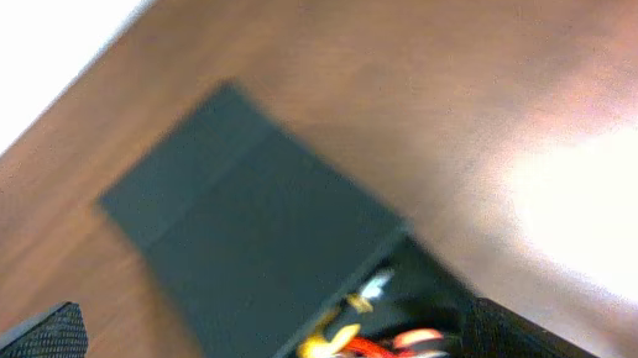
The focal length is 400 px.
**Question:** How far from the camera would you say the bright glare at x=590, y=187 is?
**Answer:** 39.8 centimeters.

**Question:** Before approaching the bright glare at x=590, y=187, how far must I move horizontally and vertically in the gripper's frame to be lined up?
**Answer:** Right 31.4 centimeters and down 10.9 centimeters.

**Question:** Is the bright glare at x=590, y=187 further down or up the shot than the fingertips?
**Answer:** Up.

